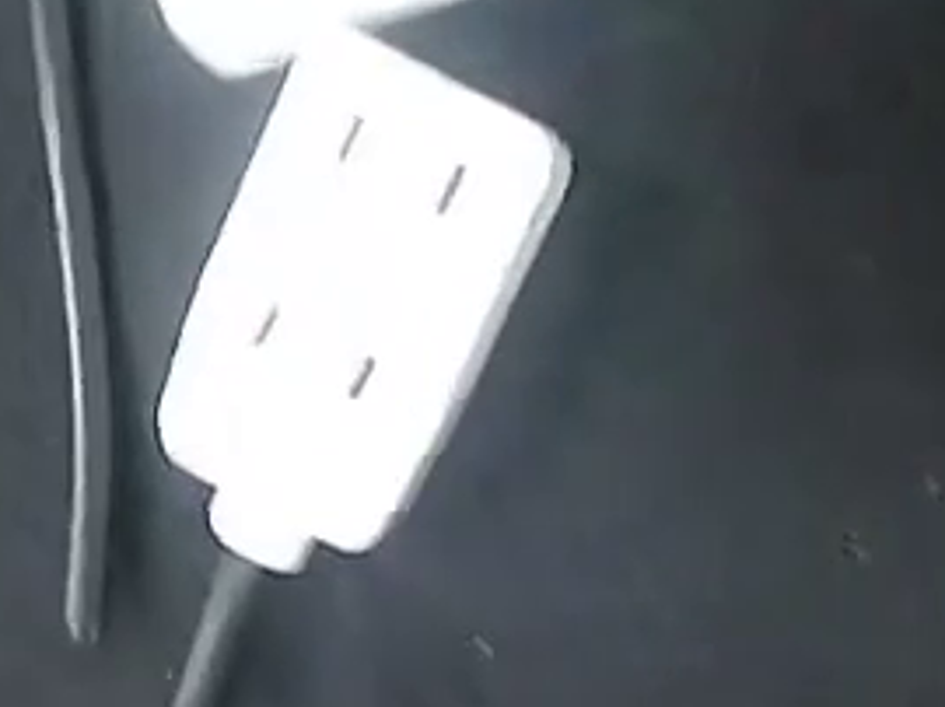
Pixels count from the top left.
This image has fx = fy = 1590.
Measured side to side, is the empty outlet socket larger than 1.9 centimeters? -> Yes
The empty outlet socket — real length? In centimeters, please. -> close to 5.9 centimeters
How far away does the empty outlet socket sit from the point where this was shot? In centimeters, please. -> It's about 16.3 centimeters away.
